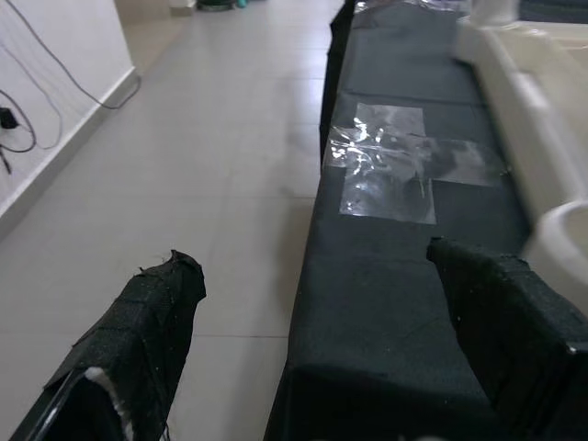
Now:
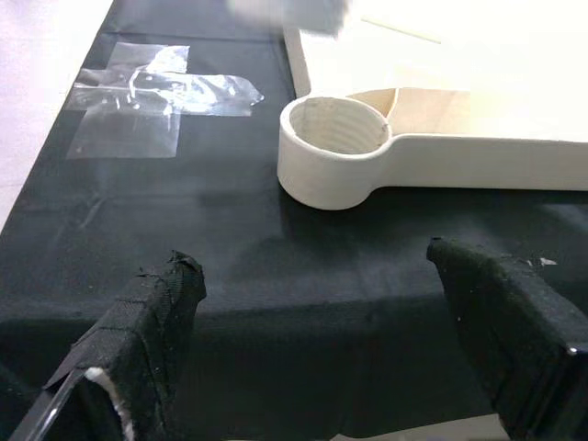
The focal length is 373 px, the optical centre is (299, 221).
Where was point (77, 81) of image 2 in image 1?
[332, 138]
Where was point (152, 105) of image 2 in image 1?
[403, 167]
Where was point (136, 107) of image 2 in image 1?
[388, 168]
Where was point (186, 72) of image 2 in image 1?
[426, 135]
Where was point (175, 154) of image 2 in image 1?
[435, 221]
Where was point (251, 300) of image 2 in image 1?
hidden
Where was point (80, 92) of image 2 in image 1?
[337, 149]
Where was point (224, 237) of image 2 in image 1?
hidden
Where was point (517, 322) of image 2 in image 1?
on the gripper
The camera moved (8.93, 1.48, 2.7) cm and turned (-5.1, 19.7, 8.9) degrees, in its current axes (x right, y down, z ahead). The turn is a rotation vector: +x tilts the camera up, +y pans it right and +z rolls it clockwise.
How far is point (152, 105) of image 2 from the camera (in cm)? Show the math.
Match in image 1: (403, 167)
Lens distortion: small
Without the rotation = (403, 167) rotated by (5.1, -19.7, -8.9) degrees = (261, 129)
Shift in x = 261 - 152 = 109 px
Pixels from centre = 261 - 299 = -38 px
Depth = (focal length * move right - pixels from centre * move ahead) / shift = (373 * 8.93 - (-38) * 2.7) / 109 = (3330.89 - (-102.6)) / 109 = 3433.49 / 109 = 31.5 cm
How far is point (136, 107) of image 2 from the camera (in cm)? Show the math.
Match in image 1: (388, 168)
Lens distortion: small
Without the rotation = (388, 168) rotated by (5.1, -19.7, -8.9) degrees = (247, 131)
Shift in x = 247 - 136 = 111 px
Pixels from centre = 247 - 299 = -52 px
Depth = (focal length * move right - pixels from centre * move ahead) / shift = (373 * 8.93 - (-52) * 2.7) / 111 = (3330.89 - (-140.4)) / 111 = 3471.29 / 111 = 31.3 cm
